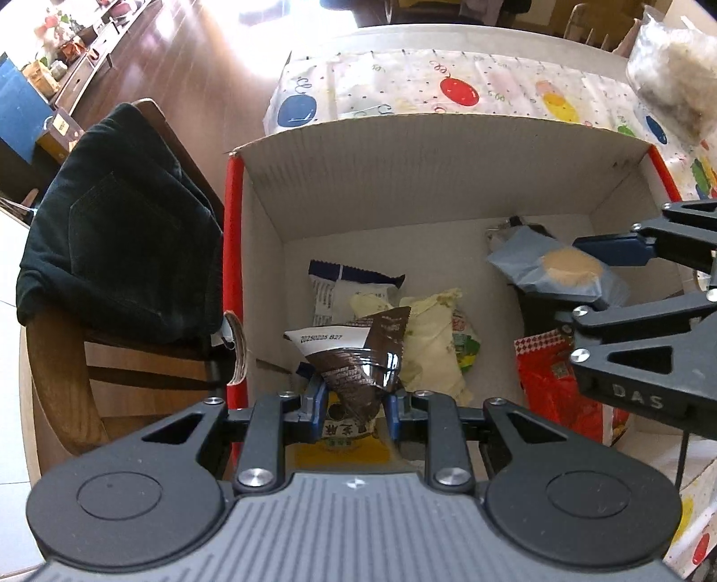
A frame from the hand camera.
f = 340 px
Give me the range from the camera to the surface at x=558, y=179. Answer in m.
~0.197 m
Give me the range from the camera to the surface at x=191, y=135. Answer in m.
~1.307 m
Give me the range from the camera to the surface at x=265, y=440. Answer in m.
~0.074 m
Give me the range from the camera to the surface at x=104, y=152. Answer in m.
~0.287 m
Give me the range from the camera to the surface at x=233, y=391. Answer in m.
~0.120 m
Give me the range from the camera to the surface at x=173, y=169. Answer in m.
~0.398 m
